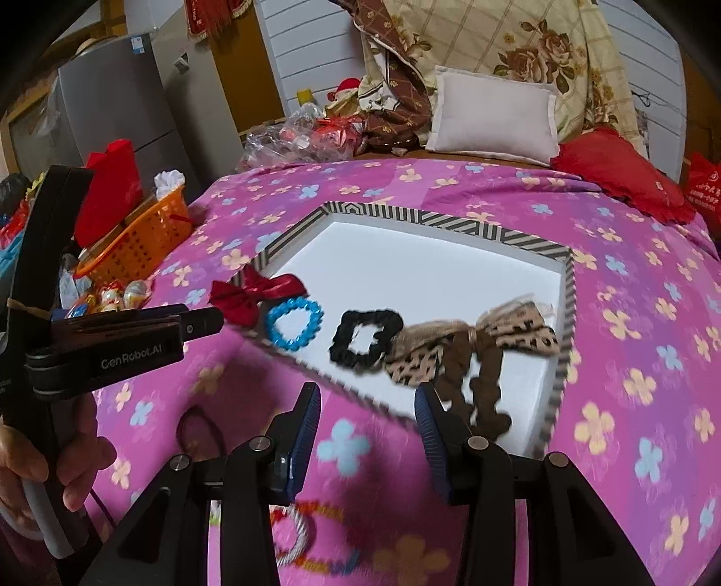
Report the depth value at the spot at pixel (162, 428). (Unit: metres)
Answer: Around 0.213 m.
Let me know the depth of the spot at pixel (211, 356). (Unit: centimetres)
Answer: Around 26.7 cm.
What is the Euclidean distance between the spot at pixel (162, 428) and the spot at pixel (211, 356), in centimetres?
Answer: Around 9.7 cm.
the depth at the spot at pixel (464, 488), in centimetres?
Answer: Around 6.3 cm.
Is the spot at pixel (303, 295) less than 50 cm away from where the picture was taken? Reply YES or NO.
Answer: YES.
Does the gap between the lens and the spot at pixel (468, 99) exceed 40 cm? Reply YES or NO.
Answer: YES.
